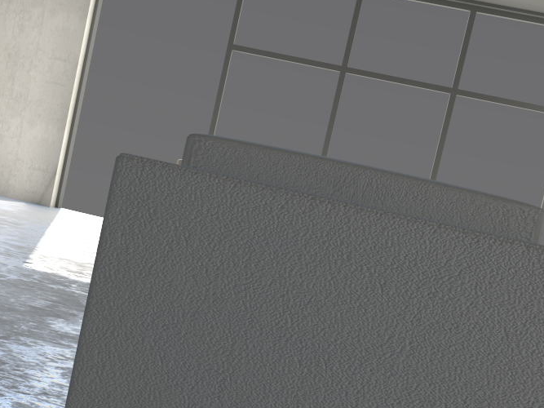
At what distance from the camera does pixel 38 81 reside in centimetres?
649

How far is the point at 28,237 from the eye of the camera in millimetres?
4268

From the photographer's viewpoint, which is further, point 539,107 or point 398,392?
point 539,107

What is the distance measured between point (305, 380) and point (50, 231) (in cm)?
399

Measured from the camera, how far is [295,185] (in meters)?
1.15

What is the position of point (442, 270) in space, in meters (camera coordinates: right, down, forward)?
(0.25, 0.10, 1.06)

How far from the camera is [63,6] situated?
6.47 meters

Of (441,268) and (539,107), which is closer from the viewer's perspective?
(441,268)

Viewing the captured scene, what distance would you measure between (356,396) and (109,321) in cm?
39

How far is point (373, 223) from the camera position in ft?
3.50

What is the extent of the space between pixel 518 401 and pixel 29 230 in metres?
4.01

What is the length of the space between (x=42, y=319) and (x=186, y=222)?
4.83 ft

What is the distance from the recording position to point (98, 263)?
3.64 ft

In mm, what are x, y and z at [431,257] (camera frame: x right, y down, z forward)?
(233, 78, 1060)

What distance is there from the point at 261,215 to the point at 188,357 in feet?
0.80

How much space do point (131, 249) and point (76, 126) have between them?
19.0 ft

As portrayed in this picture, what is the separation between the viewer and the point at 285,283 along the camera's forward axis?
3.54 feet

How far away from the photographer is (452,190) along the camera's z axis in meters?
1.12

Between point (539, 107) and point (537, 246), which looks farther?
point (539, 107)

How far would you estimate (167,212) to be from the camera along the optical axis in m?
1.10

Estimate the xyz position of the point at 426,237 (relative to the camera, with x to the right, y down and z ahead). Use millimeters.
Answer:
(224, 49, 1060)
